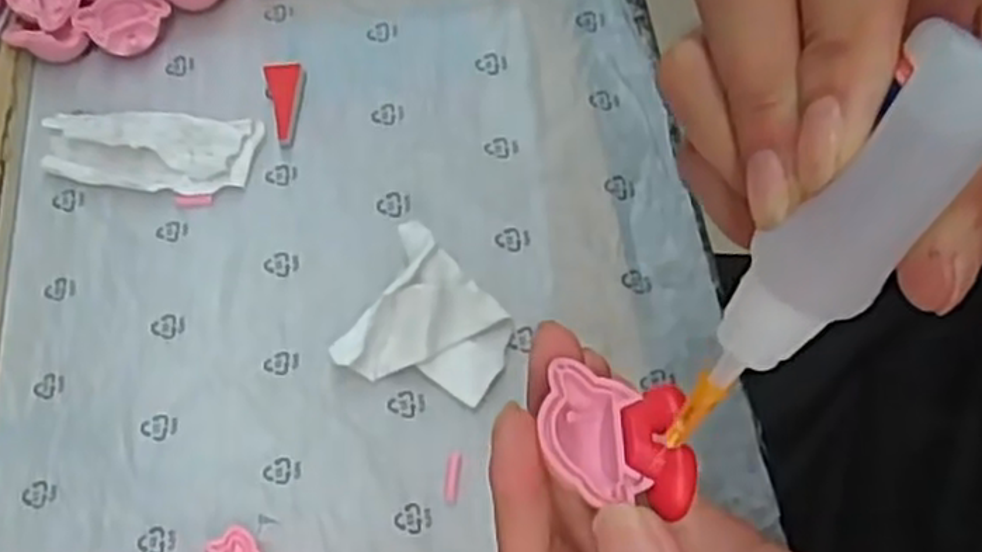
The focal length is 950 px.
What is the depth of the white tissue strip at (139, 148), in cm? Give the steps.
Endpoints: (41, 124), (259, 145)
Actual size ≈ 8.4 cm
Size in pixels = √((259 - 41)² + (145 - 124)²) = 219 px
Distance = focal length · actual size / size in pixels = 950 · 8.4 / 219 = 36.4 cm
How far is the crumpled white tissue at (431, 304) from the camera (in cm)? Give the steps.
Endpoints: (423, 224), (341, 367)
Actual size ≈ 5.4 cm
Size in pixels = √((423 - 341)² + (367 - 224)²) = 165 px
Distance = focal length · actual size / size in pixels = 950 · 5.4 / 165 = 31.1 cm
